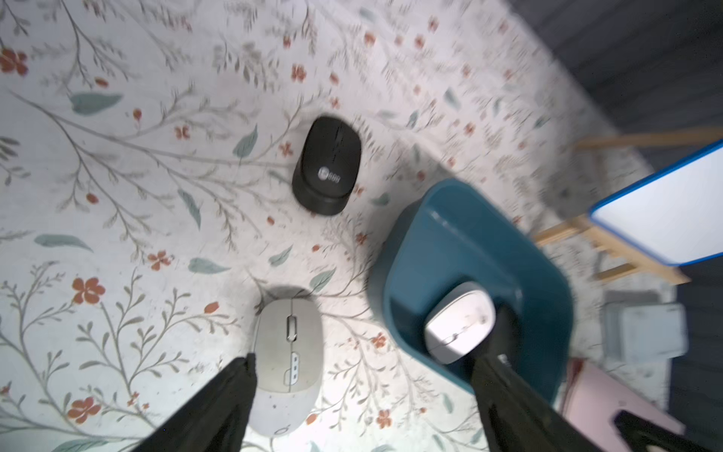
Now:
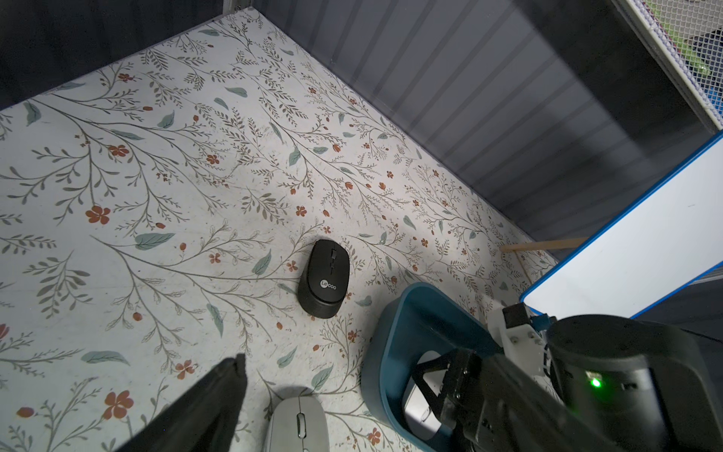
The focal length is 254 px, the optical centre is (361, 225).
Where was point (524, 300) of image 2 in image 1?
[597, 211]
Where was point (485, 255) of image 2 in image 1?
[549, 152]
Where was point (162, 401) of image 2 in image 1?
[138, 291]
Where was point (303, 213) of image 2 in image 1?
[301, 76]
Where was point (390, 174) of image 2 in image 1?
[433, 24]
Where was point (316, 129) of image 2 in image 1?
out of view
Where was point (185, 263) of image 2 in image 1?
[143, 137]
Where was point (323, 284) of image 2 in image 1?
[322, 173]
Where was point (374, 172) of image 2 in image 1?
[409, 19]
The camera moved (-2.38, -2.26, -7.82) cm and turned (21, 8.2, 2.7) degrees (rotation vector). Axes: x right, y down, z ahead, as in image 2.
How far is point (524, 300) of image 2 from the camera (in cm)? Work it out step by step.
In image 1: (597, 211)
Lens distortion: small
With the camera's turn undone = (597, 211) rotated by (-21, -8.2, -2.7) degrees = (545, 293)
Parallax in x = 545 - 524 = 21 px
Pixels from centre = 545 - 361 = 184 px
Depth = (focal length × move right - pixels from centre × move ahead) / parallax = (254 × (-2.38) - 184 × (-7.82)) / 21 = (-604.52 - (-1438.88)) / 21 = 834.36 / 21 = 39.7 cm
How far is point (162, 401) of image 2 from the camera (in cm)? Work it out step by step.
In image 1: (138, 291)
Lens distortion: small, but non-square pixels can throw off triangulation
Depth ≈ 21.9 cm
